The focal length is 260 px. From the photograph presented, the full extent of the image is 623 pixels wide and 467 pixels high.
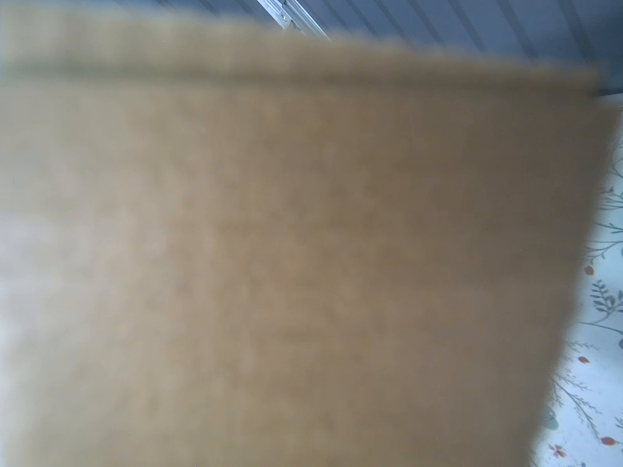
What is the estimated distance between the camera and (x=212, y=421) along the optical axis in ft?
0.25

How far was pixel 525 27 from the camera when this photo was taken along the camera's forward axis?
1.295 ft

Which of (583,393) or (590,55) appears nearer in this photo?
(583,393)

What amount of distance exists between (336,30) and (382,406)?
72.0cm

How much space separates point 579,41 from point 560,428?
0.43 meters

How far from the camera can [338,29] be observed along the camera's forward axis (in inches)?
23.62

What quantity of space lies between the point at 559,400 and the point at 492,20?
0.46 metres

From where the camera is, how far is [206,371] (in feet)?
0.26

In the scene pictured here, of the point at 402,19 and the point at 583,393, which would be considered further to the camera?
the point at 402,19

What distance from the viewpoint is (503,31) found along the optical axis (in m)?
0.41

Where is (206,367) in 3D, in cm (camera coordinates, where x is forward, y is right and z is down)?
(7.8, -3.2, 3.8)

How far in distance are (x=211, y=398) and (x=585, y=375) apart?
36.4 centimetres

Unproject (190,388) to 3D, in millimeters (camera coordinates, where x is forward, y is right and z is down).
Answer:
(76, -36, 43)

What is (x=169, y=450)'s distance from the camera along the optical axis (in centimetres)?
5.8

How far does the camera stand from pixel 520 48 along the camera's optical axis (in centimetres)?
42.2

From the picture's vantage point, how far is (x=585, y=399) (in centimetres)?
27.6

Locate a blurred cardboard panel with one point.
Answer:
(291, 242)
